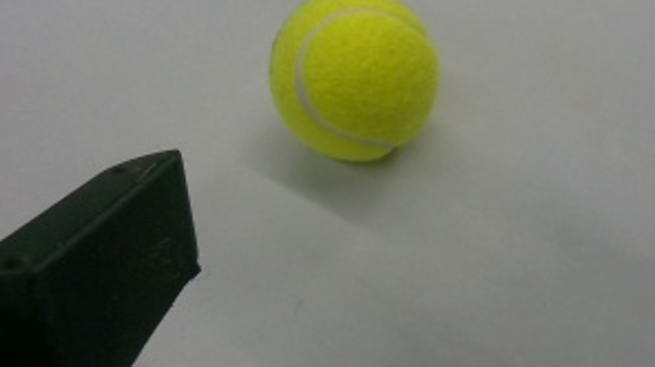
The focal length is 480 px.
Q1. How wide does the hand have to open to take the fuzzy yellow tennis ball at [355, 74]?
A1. Around 2.4 inches

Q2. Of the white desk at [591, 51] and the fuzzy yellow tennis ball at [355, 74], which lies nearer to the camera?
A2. The fuzzy yellow tennis ball

